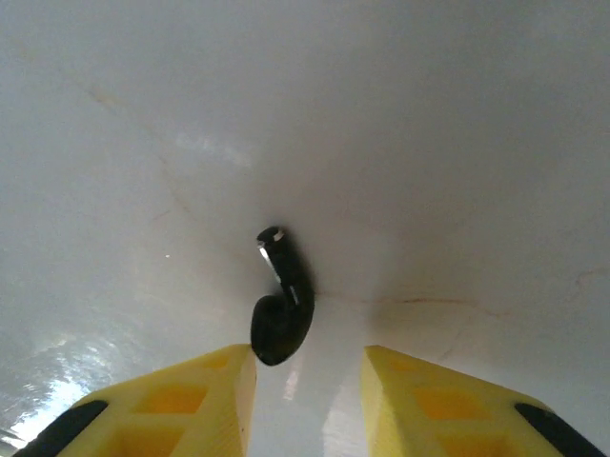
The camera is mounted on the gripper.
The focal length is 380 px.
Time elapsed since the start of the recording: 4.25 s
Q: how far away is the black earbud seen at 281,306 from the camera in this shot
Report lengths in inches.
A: 3.6 inches
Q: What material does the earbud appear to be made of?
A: Glossy plastic
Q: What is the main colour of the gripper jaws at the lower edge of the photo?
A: The gripper jaws are mainly yellow.
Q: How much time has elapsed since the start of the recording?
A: 4.25 s
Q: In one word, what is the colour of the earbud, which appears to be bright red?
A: Black
